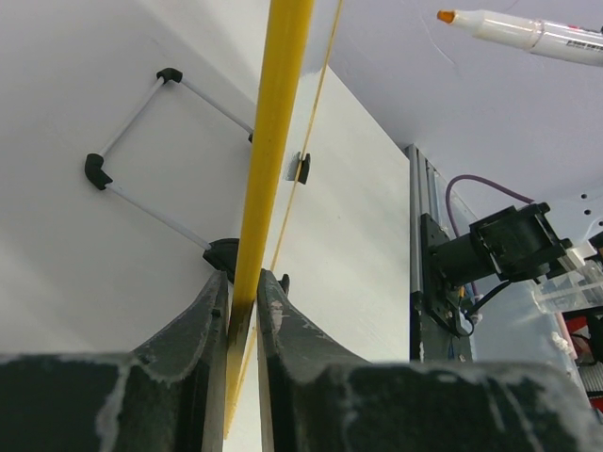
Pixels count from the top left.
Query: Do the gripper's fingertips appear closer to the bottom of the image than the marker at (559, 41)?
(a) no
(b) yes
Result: (b)
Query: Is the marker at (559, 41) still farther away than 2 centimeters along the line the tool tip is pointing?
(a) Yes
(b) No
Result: (a)
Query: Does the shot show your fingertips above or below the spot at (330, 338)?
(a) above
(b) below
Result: (a)
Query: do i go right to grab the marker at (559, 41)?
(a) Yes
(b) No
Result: (a)
